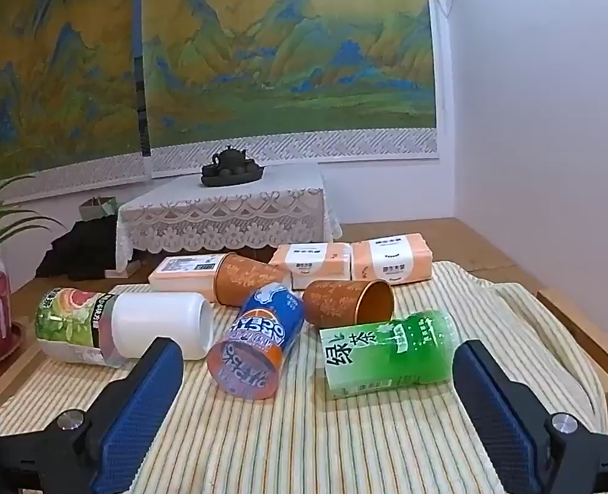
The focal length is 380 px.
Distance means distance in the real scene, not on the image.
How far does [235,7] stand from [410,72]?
0.93 metres

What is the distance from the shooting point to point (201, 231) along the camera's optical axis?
1220mm

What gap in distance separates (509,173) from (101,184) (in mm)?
1963

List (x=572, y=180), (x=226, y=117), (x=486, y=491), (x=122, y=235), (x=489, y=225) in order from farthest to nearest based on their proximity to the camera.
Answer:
(x=226, y=117) > (x=489, y=225) > (x=122, y=235) > (x=572, y=180) > (x=486, y=491)

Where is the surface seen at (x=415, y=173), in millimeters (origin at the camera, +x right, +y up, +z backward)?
(571, 377, -1856)

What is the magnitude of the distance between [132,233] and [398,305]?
105.1 centimetres

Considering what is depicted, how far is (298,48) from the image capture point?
1.65 m

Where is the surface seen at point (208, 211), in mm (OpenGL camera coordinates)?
(-308, 113, -1196)

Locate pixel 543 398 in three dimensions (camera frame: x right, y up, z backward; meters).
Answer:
(0.210, -0.136, -0.266)

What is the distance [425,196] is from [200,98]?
1.25 metres

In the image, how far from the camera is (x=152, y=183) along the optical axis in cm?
184.5

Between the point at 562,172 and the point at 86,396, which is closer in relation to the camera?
the point at 86,396

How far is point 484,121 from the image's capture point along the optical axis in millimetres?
1412

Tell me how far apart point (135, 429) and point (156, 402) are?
14 mm

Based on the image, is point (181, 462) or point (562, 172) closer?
point (181, 462)

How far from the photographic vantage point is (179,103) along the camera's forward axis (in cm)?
172.9

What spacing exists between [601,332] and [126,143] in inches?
79.84

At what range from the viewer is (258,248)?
1.25 meters

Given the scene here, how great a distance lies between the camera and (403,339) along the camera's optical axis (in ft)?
0.99

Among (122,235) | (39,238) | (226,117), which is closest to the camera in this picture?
(122,235)

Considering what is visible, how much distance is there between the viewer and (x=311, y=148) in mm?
1817

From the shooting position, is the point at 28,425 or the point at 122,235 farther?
the point at 122,235

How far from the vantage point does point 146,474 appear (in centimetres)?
23.7
